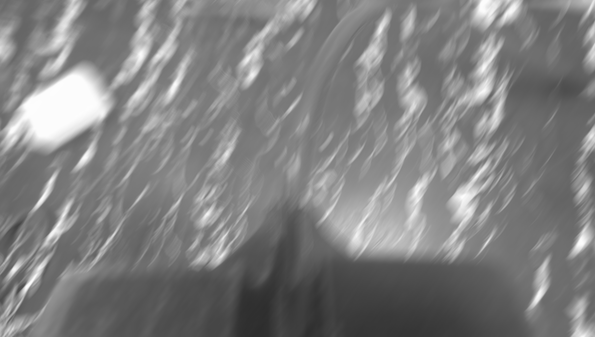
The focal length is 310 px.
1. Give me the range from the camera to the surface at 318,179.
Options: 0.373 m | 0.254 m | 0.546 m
0.373 m
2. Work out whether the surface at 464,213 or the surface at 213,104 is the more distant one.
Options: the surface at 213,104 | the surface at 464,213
the surface at 213,104
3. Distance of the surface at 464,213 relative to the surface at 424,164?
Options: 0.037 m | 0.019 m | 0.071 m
0.071 m
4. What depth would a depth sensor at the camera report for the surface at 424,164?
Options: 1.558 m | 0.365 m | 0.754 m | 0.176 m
0.365 m
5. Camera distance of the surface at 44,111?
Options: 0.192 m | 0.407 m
0.407 m
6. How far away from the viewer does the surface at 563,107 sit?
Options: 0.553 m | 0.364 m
0.364 m
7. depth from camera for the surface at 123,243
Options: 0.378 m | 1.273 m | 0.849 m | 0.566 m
0.378 m
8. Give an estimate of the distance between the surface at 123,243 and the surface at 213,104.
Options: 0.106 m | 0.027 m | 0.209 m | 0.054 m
0.209 m
